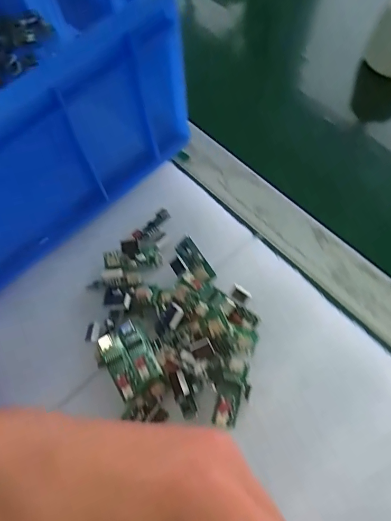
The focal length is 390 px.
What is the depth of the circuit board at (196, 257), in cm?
26.2
